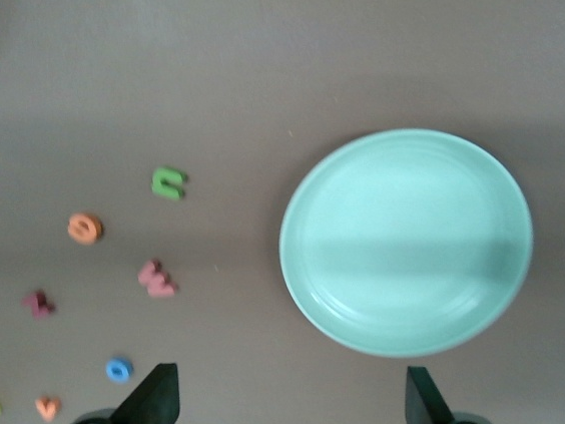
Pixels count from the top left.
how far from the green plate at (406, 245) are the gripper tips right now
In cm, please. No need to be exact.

19cm

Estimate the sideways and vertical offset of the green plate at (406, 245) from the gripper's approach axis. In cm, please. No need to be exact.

right 8cm; up 3cm

